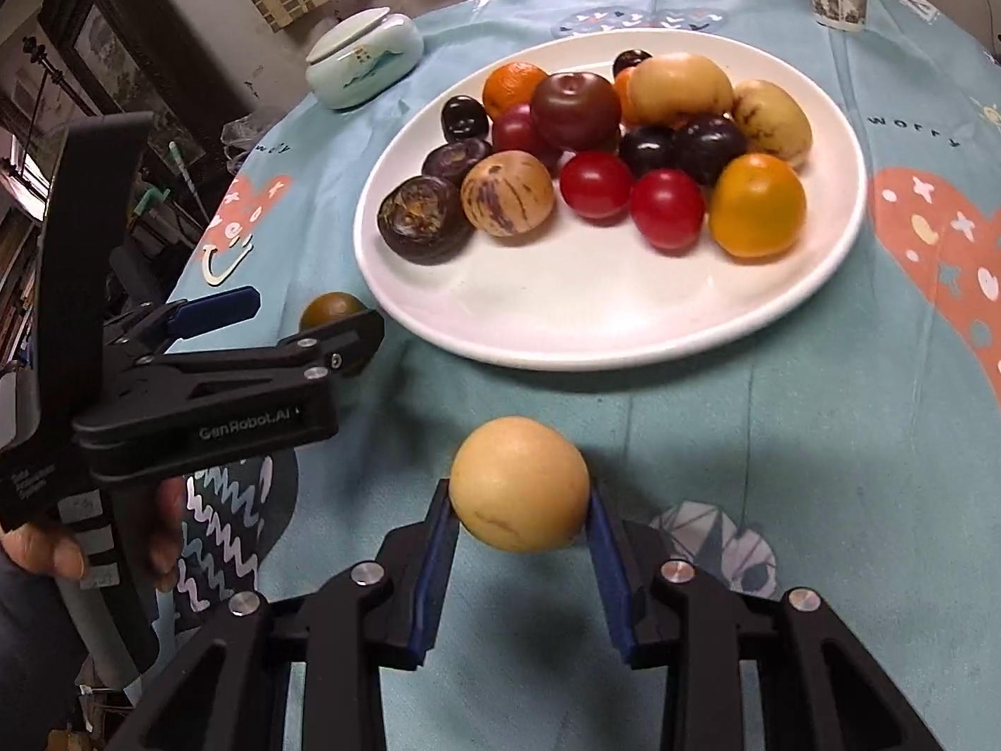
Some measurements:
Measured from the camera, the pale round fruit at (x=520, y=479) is ninety-nine millimetres away.
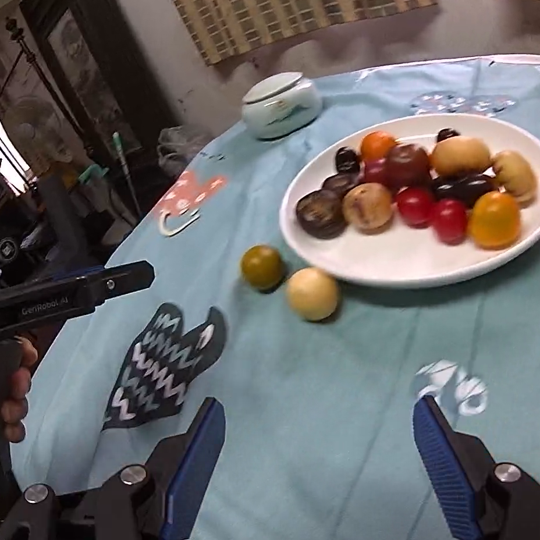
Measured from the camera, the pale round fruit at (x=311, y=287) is two hundred fifty-three millimetres away.
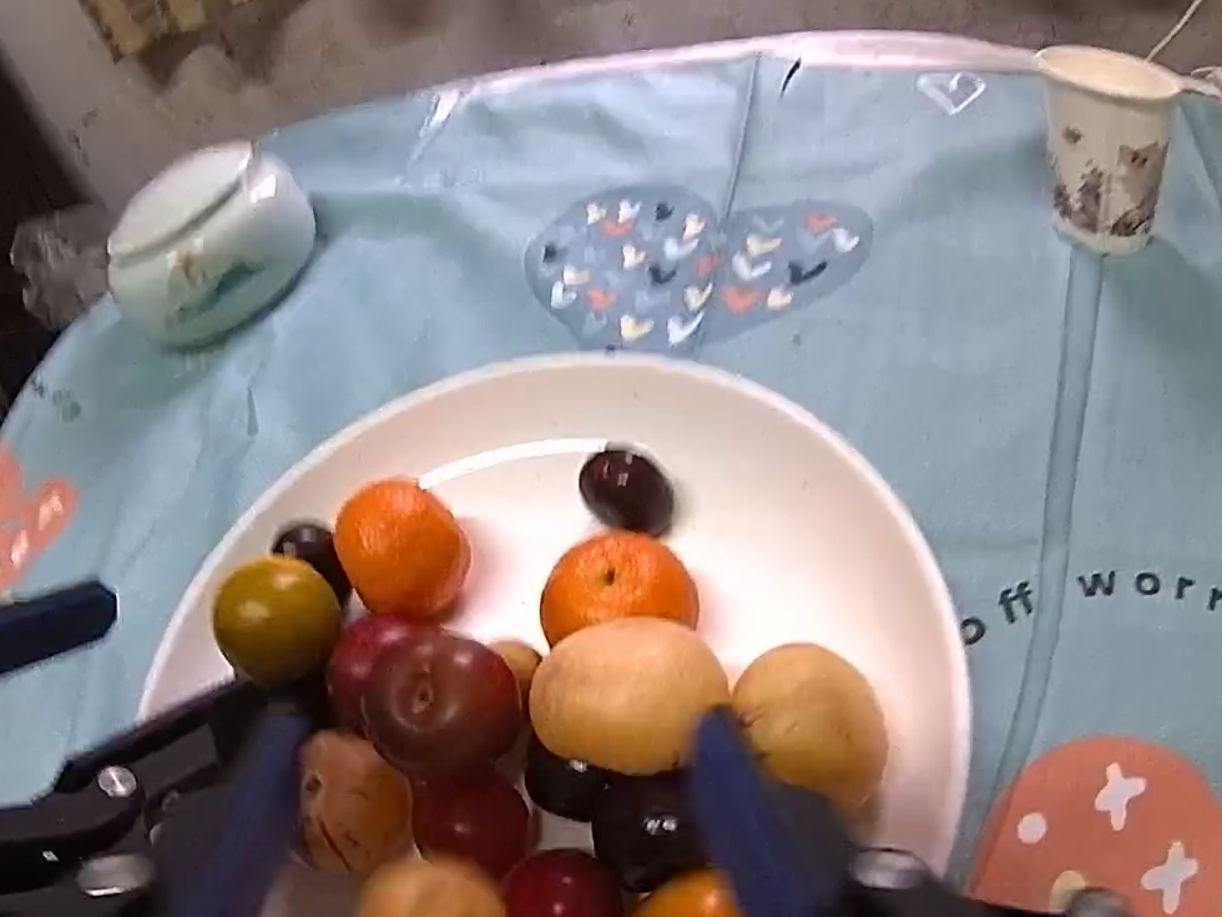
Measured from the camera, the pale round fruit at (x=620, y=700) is one hundred sixty-two millimetres away.
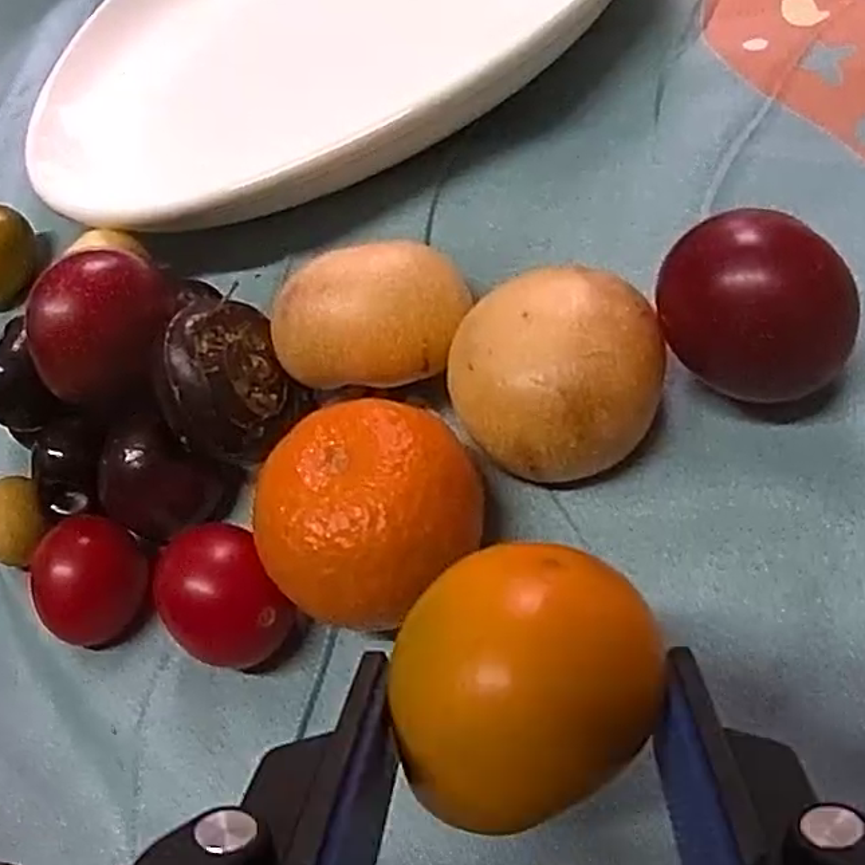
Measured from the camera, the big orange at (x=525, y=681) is ninety-eight millimetres away.
